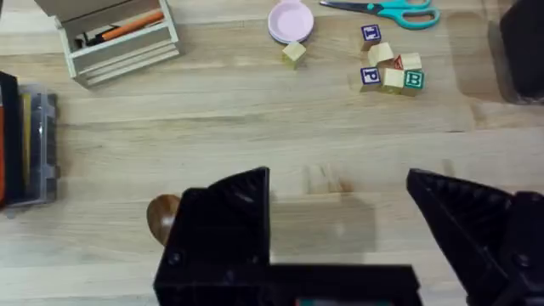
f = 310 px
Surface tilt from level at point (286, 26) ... 2°
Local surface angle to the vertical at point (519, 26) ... 6°
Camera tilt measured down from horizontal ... 76°
